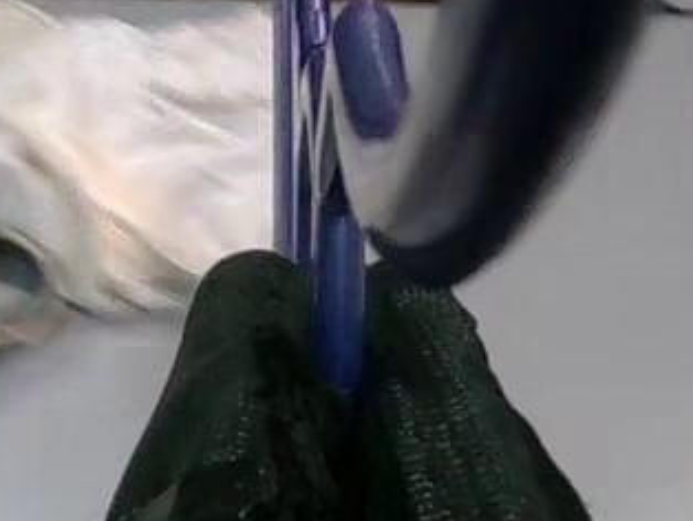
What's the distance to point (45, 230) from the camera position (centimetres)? 32.2cm
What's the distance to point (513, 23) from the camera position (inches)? 2.6in
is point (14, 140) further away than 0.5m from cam no
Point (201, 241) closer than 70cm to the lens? yes
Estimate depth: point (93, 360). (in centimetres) 33.2cm
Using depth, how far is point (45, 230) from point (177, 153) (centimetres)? 13.0cm
